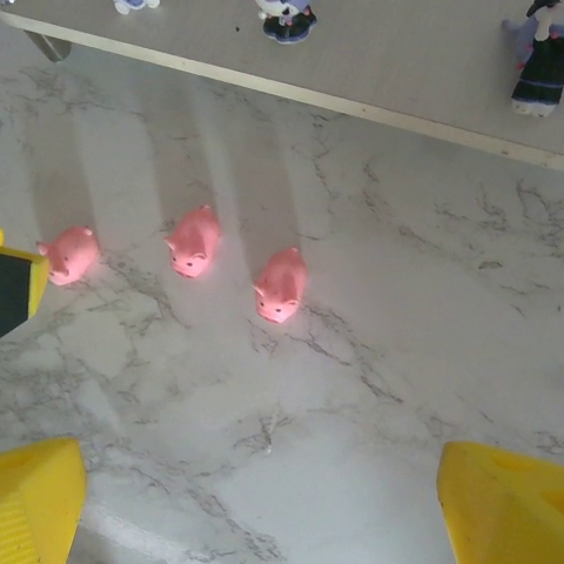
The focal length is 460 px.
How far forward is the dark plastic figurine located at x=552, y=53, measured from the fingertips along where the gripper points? Roughly 187 mm ahead of the tips.
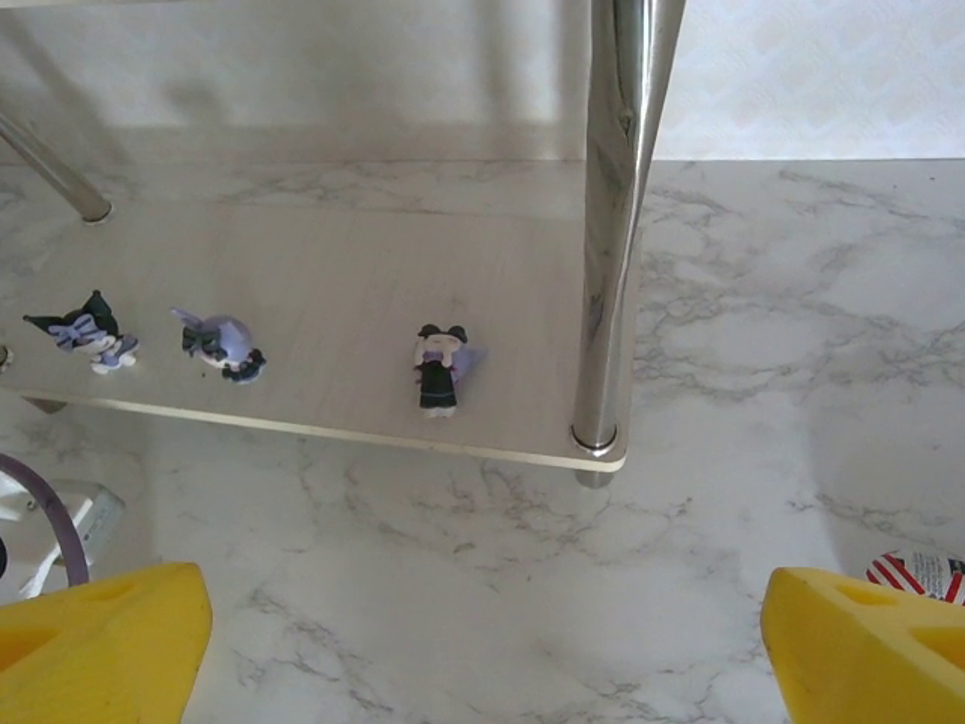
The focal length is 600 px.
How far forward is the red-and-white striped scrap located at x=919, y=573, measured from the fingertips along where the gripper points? Roughly 186 mm ahead of the tips.
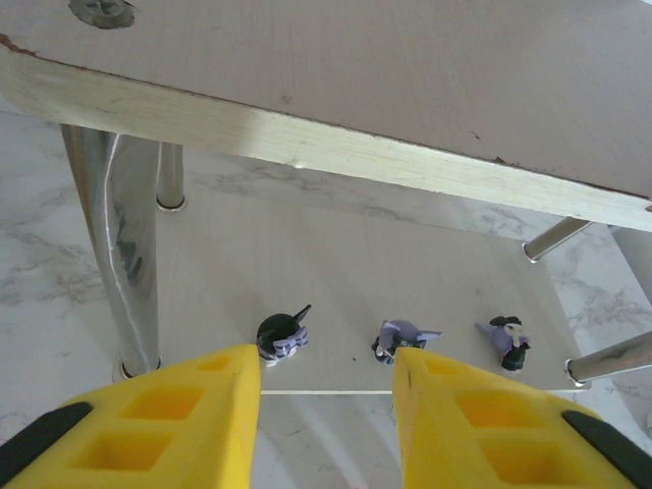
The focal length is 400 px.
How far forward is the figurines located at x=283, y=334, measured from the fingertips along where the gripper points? Roughly 165 mm ahead of the tips.
